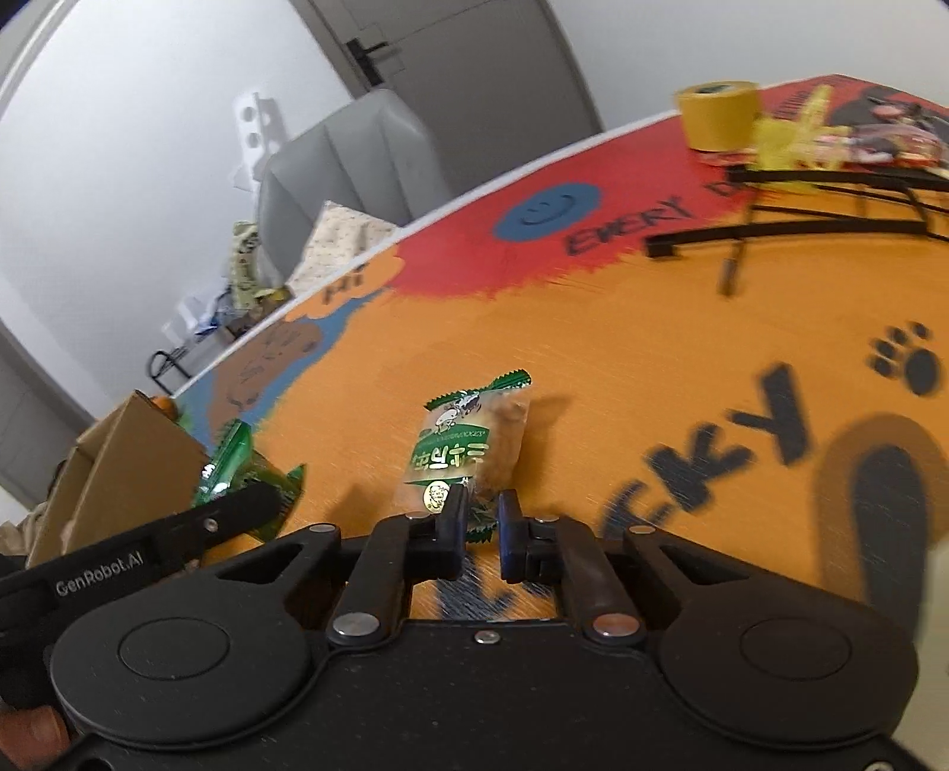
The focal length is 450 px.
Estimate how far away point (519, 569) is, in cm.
9.5
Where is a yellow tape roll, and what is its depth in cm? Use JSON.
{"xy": [719, 113], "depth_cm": 27.3}
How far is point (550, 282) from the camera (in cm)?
27.8
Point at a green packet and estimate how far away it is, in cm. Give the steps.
Location: (473, 432)
Edge pixels: (420, 431), (516, 463)
Span in the image = sqrt((516 - 420)**2 + (463 - 431)**2) = 101 px
Real span ~ 3.8 cm
Distance from the camera = focal length * real span / span in the image = 450 * 3.8 / 101 = 16.9 cm
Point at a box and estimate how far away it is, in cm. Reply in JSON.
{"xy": [130, 472], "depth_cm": 21.5}
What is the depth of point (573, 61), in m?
1.46
